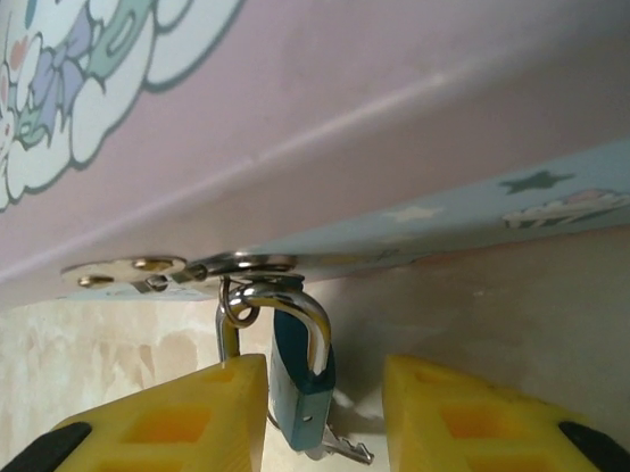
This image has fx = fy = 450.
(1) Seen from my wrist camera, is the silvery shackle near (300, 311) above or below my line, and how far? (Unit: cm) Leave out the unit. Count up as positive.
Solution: 2.0
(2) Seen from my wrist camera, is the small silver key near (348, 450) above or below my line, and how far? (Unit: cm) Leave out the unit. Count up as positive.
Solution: -2.6
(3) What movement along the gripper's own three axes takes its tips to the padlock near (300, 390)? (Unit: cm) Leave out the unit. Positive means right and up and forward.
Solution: -0.5, 0.0, -0.3
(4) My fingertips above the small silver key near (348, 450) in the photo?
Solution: yes
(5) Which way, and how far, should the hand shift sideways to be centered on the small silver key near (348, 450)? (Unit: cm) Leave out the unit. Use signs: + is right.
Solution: 0.5
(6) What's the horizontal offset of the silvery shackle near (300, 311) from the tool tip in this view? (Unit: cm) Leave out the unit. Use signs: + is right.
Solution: -0.5
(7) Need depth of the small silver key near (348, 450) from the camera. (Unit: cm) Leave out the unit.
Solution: 10.6
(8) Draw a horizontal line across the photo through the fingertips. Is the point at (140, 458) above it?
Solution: no
